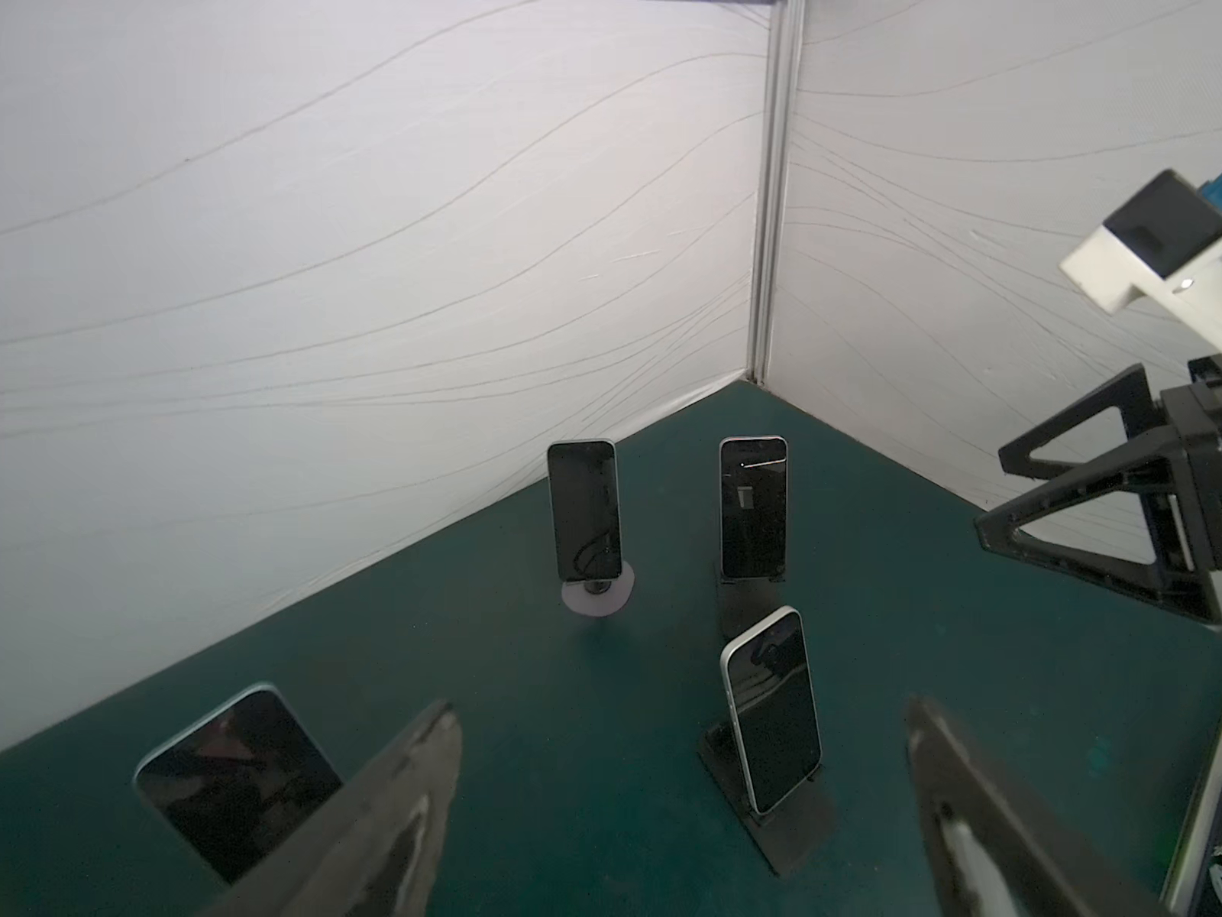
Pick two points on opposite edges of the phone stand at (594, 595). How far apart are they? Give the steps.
Real span ≈ 8.1 cm
Edges: (567, 606), (633, 582)
Apparent span = sqrt((633 - 567)^2 + (606 - 582)^2) = 70 px
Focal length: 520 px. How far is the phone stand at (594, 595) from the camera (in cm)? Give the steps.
Depth = focal length * real span / apparent span = 520 * 8.1 / 70 = 60.2 cm
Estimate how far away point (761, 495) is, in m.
0.543
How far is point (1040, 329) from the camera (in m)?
0.618
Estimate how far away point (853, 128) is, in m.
0.702
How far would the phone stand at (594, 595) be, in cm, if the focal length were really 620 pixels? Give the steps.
Depth = focal length * real span / apparent span = 620 * 8.1 / 70 = 71.7 cm
